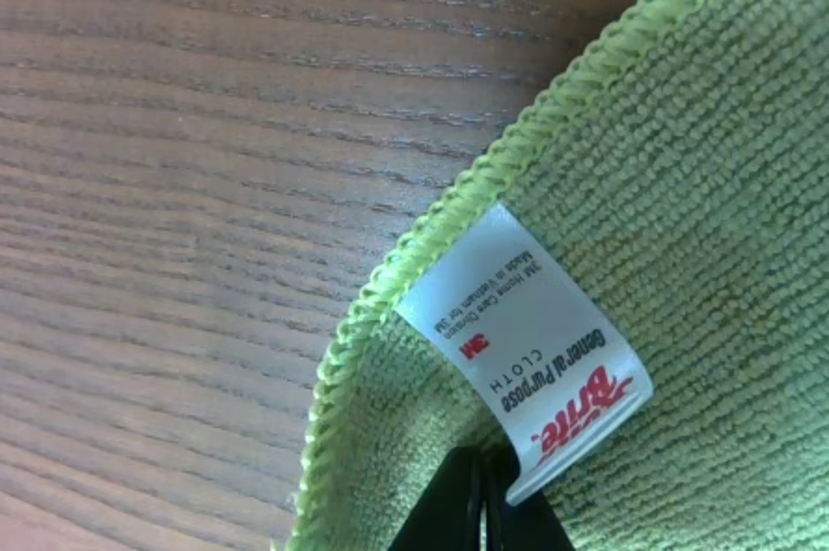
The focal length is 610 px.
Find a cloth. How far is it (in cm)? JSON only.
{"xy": [785, 168], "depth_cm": 6.9}
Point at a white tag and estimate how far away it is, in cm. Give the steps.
Pixel: (496, 304)
Edge pixels: (434, 266), (590, 447)
Size in the image = √((590 - 434)² + (447 - 266)²) = 239 px
Physical size ≈ 3.2 cm
Depth = focal length × physical size / size in the image = 610 × 3.2 / 239 = 8.2 cm
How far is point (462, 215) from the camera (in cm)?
8.0
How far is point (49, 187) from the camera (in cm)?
10.4
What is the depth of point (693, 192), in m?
0.07
